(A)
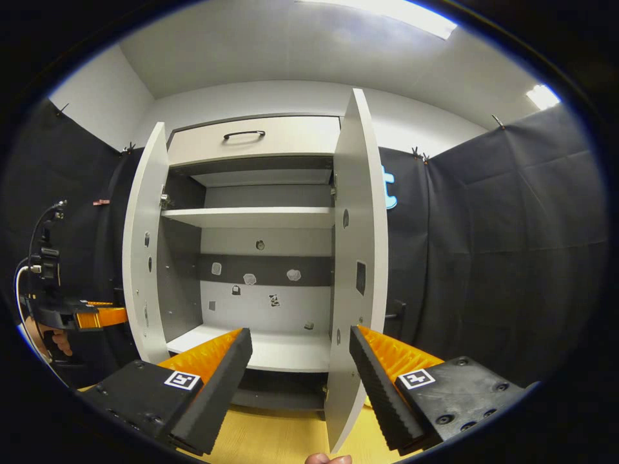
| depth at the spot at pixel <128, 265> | 0.13 metres |
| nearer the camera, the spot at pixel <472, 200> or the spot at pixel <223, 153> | The spot at pixel <223, 153> |
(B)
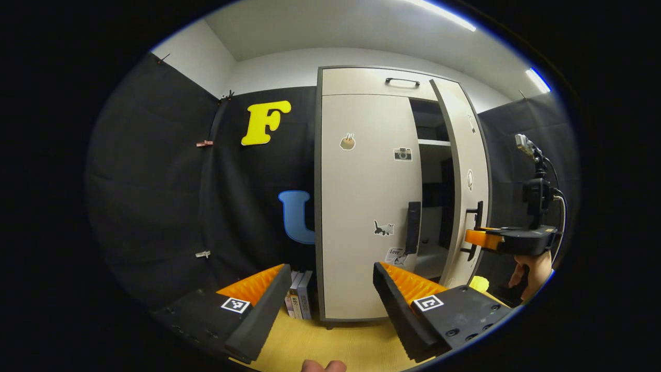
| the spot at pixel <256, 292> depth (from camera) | 0.09 metres |
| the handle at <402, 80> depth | 0.38 metres |
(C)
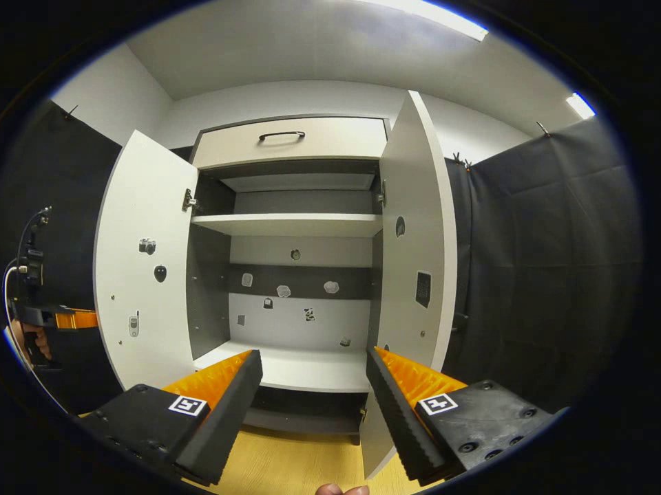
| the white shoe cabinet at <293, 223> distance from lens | 0.24 metres |
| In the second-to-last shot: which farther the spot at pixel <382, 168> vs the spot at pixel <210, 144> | The spot at pixel <210, 144> |
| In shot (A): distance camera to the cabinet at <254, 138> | 0.22 metres |
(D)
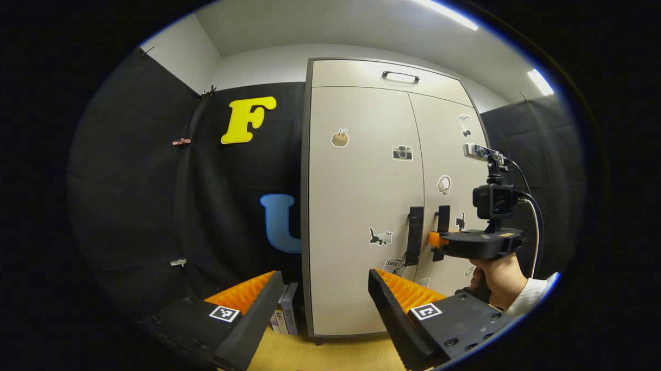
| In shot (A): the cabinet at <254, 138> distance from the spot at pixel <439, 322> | 0.56 metres |
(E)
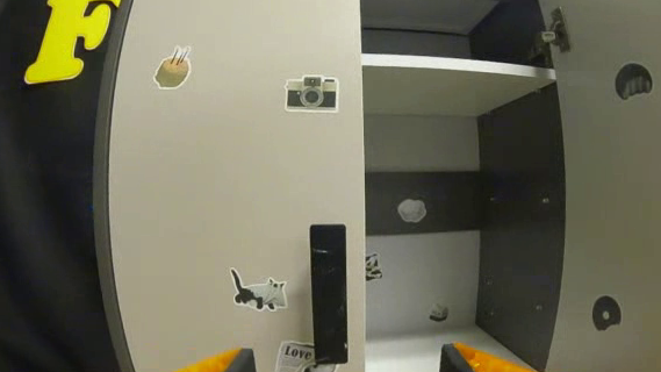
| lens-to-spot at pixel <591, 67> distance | 0.29 metres |
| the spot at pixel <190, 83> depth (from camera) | 0.32 metres |
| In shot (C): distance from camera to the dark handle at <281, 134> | 0.21 metres |
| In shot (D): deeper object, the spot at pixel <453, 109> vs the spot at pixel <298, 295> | The spot at pixel <298, 295> |
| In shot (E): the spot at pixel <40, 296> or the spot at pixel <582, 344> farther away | The spot at pixel <40, 296> |
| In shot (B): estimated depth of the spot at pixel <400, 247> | 0.36 metres |
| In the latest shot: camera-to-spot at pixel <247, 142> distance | 0.32 metres |
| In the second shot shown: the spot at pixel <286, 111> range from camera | 0.80 metres |
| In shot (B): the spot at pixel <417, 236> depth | 0.32 metres |
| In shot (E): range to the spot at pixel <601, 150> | 0.30 metres |
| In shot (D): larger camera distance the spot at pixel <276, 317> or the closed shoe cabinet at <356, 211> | The spot at pixel <276, 317> |
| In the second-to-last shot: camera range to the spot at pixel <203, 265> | 0.61 metres |
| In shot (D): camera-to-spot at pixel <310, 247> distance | 0.34 metres |
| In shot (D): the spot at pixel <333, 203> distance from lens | 0.34 metres |
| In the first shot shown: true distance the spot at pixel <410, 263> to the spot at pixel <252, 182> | 0.41 metres |
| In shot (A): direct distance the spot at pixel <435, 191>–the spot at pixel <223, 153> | 0.54 metres |
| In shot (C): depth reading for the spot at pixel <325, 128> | 0.22 metres |
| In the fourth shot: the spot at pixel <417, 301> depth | 0.08 metres |
